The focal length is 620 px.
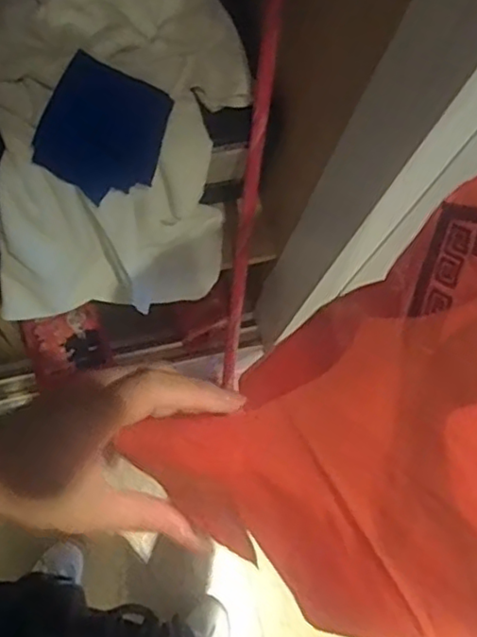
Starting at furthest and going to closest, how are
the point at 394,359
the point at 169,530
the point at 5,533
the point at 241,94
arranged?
1. the point at 5,533
2. the point at 241,94
3. the point at 169,530
4. the point at 394,359

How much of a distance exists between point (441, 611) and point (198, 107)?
729 mm

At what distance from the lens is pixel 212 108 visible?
0.840 meters

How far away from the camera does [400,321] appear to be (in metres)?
0.226

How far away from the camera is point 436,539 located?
24.0 cm

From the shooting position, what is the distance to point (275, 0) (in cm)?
72.9

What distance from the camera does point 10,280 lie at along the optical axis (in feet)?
2.928

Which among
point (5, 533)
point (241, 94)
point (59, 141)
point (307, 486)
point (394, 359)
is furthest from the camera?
point (5, 533)

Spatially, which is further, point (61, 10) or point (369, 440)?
point (61, 10)

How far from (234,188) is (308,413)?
743 millimetres

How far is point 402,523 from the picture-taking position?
9.88 inches

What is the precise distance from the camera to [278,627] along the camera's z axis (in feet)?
4.183

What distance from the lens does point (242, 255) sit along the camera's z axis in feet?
3.167

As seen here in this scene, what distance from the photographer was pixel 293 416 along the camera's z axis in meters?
0.273

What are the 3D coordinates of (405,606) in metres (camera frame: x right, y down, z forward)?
(0.065, 0.112, 0.268)

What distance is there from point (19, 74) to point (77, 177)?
0.552 feet

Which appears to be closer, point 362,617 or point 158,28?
point 362,617

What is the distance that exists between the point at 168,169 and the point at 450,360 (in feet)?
2.382

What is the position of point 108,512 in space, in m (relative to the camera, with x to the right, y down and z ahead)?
(-0.063, 0.092, 0.303)

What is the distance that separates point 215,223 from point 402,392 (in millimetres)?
776

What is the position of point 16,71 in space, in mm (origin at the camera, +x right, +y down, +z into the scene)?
(-292, -326, 772)

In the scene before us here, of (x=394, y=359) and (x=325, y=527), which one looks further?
(x=325, y=527)

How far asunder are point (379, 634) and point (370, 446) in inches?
3.91
